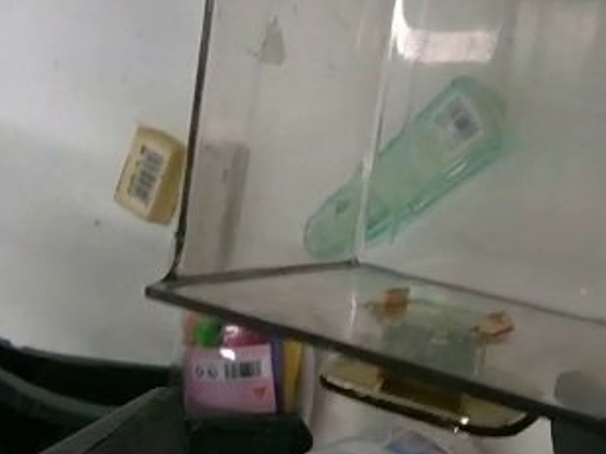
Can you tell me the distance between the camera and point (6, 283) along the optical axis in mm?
386

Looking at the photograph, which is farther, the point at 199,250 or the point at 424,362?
the point at 199,250

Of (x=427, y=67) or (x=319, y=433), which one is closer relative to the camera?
(x=427, y=67)

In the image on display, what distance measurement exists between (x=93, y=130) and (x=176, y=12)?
2.56 inches

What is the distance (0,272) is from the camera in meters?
0.389

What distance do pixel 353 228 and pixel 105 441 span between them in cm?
16.0

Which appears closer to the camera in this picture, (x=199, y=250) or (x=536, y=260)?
(x=199, y=250)

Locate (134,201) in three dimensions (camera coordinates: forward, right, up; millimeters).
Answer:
(320, -66, 9)

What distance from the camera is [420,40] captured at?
0.262 m

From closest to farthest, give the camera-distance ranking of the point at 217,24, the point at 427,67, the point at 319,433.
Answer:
the point at 217,24
the point at 427,67
the point at 319,433

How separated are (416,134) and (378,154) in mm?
22

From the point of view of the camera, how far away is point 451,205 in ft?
0.834

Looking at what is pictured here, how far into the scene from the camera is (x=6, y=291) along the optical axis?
0.386 m

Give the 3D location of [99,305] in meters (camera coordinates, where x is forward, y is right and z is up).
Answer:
(0.350, -0.088, -0.035)

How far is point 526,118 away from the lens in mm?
240

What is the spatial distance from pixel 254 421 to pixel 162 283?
4.62 inches

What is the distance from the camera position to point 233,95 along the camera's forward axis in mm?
143

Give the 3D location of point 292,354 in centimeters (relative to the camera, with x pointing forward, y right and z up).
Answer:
(26.7, -0.3, -4.4)

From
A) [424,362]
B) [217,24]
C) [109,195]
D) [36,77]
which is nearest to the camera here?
[424,362]

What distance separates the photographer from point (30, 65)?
375 millimetres

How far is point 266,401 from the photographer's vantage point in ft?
0.833

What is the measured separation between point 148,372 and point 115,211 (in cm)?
8.9
